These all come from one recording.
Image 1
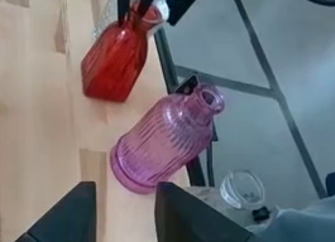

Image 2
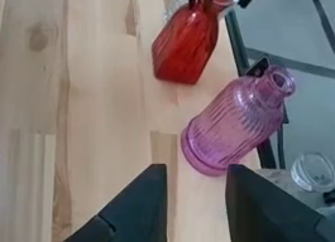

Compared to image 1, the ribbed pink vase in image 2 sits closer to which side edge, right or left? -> right
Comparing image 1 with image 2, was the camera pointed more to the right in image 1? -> yes
